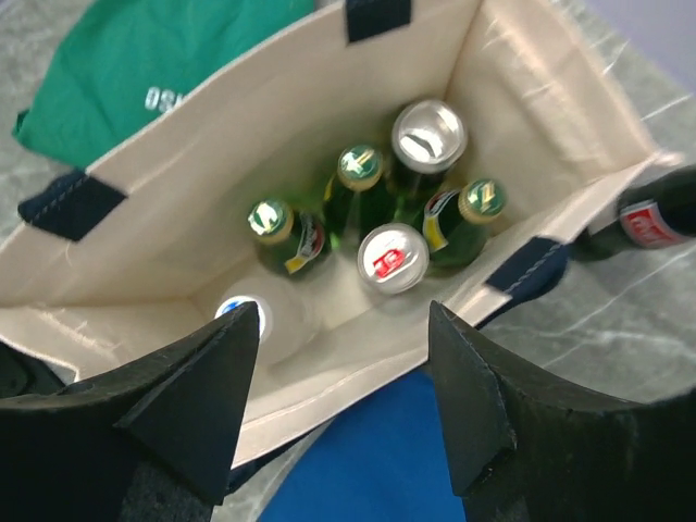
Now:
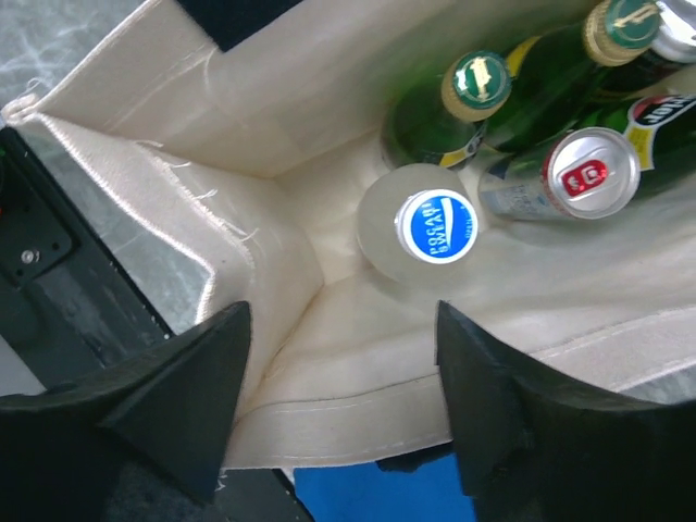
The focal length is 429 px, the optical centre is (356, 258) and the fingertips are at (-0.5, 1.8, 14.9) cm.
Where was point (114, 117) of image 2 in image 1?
[9, 296]
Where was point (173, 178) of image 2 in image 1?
[55, 322]
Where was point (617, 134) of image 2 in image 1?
[406, 226]
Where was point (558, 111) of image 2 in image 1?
[368, 216]
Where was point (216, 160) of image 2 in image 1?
[117, 299]
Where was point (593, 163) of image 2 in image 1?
[392, 250]
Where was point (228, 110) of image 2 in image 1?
[101, 270]
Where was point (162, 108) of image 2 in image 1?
[43, 282]
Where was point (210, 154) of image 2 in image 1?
[107, 297]
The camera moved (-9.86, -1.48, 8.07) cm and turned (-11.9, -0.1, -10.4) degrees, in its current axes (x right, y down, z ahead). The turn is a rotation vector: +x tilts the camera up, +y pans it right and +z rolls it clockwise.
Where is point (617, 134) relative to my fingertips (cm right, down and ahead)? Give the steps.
In image 1: (406, 226)
Lens distortion: small
Corrected for the turn = (406, 226) rotated by (11.9, 0.1, 10.4) degrees = (422, 144)
Disparity in x = 422 - 617 = -195 px
Pixels from centre = 422 - 356 = 66 px
Depth = (focal length · move right - pixels from centre · move ahead) / disparity = (429 · (-9.86) - 66 · 8.07) / (-195) = (-4229.94 - 532.62) / (-195) = -4762.56 / (-195) = 24.4 cm
Right of the camera ≈ 15.0 cm
Down from the camera ≈ -7.2 cm
From the fingertips = (right, down, depth) - fingertips = (15.0, -7.2, 24.4) - (-0.5, 1.8, 14.9) = (15.5, -9.0, 9.5) cm
Would closing now pinch that exact spot? no
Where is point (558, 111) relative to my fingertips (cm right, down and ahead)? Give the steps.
In image 1: (368, 216)
Lens distortion: small
Corrected for the turn = (368, 216) rotated by (11.9, 0.1, 10.4) degrees = (385, 126)
Disparity in x = 385 - 558 = -173 px
Pixels from centre = 385 - 356 = 29 px
Depth = (focal length · move right - pixels from centre · move ahead) / disparity = (429 · (-9.86) - 29 · 8.07) / (-173) = (-4229.94 - 234.03) / (-173) = -4463.97 / (-173) = 25.8 cm
Right of the camera ≈ 12.3 cm
Down from the camera ≈ -8.9 cm
From the fingertips = (right, down, depth) - fingertips = (12.3, -8.9, 25.8) - (-0.5, 1.8, 14.9) = (12.8, -10.7, 10.9) cm
Would closing now pinch that exact spot? no
